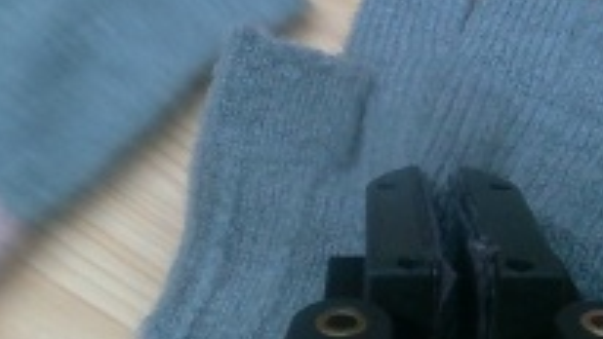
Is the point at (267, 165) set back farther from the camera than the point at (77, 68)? Nope.
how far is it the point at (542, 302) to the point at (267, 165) 2.1 inches.
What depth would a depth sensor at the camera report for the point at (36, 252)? 6.8 inches.
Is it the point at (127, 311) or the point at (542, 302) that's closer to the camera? The point at (542, 302).
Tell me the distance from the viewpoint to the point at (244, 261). 4.3 inches.
